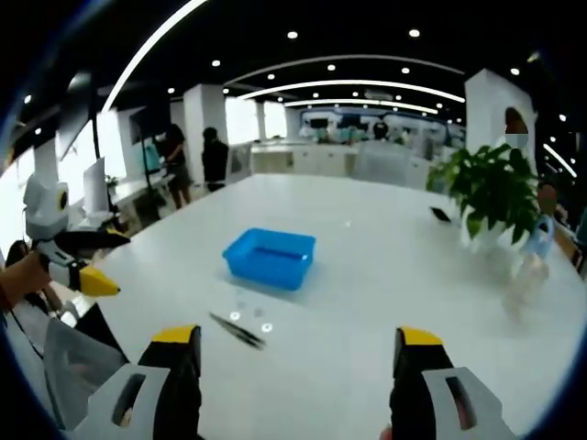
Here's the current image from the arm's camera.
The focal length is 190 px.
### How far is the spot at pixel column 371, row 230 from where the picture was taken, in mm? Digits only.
544

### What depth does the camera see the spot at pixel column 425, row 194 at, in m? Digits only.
0.826

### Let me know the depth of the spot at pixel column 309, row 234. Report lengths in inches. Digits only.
21.3

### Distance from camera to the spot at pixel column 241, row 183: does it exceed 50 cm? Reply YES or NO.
YES

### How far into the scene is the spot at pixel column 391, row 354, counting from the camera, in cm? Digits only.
22.5

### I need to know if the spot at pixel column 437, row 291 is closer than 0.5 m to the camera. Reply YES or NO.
YES

